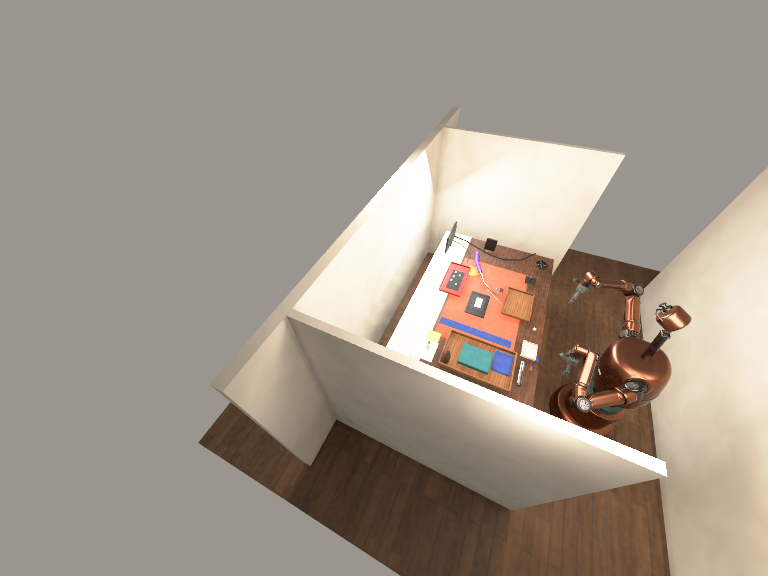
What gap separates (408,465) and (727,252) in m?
3.484

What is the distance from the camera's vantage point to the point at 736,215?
267.5cm

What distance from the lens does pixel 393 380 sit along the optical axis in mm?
1526

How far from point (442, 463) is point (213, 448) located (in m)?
2.142

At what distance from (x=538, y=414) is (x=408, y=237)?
233.1 cm

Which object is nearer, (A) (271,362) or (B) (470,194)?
(A) (271,362)

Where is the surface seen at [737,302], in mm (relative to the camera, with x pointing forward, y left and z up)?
(2361, -2879, -118)

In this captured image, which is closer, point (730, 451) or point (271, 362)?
point (271, 362)

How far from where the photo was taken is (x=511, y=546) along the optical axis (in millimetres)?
2263

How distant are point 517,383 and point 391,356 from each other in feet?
4.948

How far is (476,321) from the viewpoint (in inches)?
108.88

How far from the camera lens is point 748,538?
1.748 m

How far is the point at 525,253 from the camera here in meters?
3.366

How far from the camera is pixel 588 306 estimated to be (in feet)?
12.261

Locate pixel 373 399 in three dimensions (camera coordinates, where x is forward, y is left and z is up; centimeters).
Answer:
(191.0, 6.9, -73.5)

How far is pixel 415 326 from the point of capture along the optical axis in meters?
2.744

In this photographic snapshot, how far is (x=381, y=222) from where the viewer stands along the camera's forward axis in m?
2.354

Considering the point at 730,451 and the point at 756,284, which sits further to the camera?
the point at 756,284

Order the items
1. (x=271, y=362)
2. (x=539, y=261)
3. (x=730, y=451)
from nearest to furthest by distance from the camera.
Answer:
(x=271, y=362)
(x=730, y=451)
(x=539, y=261)

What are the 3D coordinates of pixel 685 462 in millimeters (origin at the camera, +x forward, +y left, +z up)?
(2332, -2425, -1404)

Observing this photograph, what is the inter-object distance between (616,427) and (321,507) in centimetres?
284.1

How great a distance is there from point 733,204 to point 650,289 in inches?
46.47

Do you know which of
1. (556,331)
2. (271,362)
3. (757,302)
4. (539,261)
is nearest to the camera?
(271,362)
